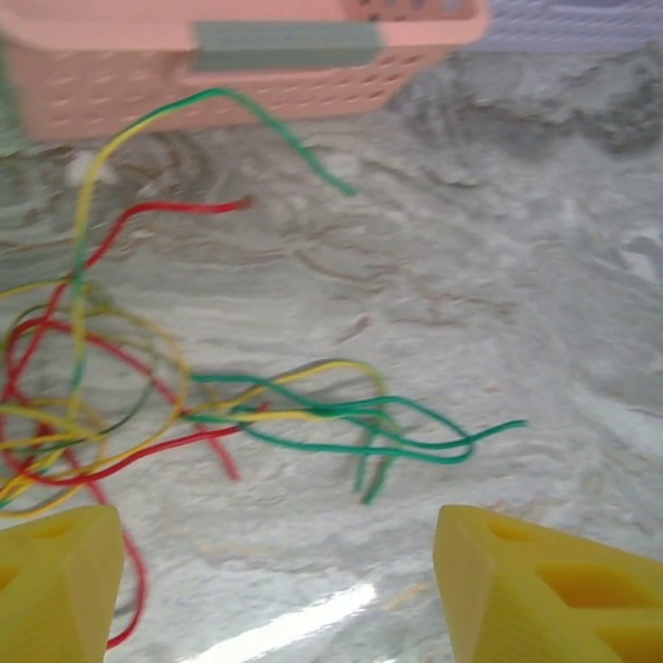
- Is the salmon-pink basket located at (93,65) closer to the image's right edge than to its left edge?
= no
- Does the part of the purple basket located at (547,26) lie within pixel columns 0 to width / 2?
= no
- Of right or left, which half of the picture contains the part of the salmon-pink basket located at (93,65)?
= left
